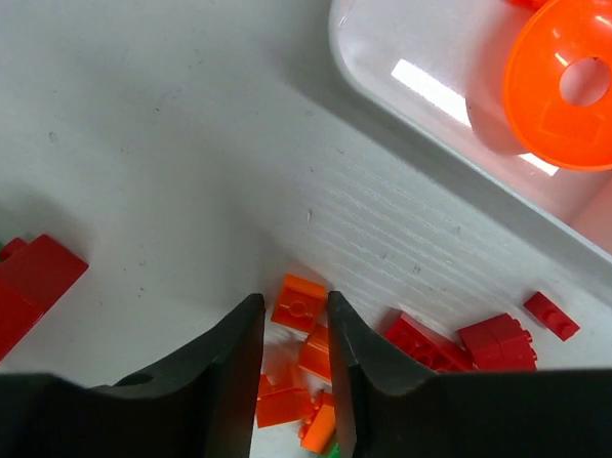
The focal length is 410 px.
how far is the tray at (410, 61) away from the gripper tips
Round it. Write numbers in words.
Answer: three inches
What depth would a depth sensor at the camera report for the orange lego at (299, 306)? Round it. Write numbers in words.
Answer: six inches
